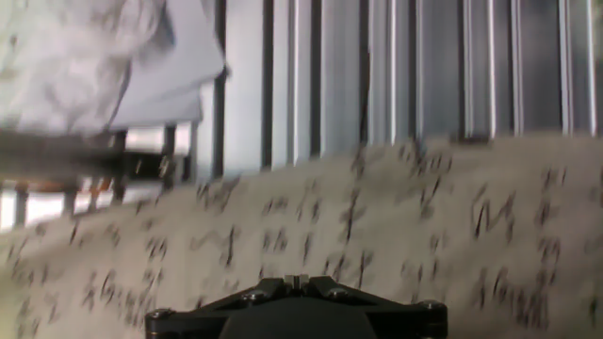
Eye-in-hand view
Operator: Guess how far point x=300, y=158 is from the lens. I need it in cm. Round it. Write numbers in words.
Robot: thirty-five centimetres
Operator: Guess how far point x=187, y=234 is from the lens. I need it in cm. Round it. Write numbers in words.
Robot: thirty-four centimetres
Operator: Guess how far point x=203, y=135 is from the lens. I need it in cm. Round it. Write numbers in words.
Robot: thirty-five centimetres
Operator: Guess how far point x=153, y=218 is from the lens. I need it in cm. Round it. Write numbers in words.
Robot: thirty-three centimetres
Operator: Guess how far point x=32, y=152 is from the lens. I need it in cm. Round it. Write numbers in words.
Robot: twenty-two centimetres
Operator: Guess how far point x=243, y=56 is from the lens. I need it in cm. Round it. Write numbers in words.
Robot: thirty-five centimetres
